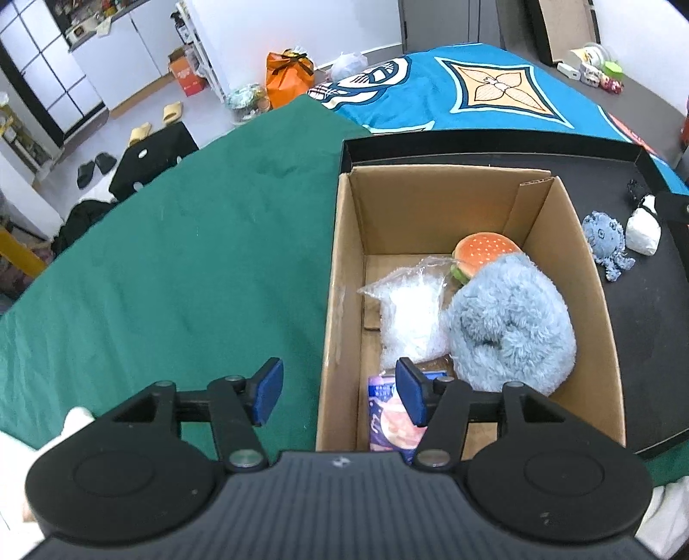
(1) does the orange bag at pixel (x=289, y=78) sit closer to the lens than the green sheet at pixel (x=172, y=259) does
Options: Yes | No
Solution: No
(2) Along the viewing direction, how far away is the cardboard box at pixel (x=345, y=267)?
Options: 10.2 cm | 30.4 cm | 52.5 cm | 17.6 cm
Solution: 17.6 cm
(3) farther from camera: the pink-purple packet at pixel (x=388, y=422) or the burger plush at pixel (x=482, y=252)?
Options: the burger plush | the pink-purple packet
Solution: the burger plush
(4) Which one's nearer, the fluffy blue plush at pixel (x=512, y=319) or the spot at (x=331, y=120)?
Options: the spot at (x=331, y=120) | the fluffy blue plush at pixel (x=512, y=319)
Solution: the fluffy blue plush at pixel (x=512, y=319)
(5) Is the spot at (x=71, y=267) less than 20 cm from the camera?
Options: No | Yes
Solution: No
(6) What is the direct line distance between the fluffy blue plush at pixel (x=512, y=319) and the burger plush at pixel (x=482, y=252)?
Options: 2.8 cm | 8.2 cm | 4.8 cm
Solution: 8.2 cm
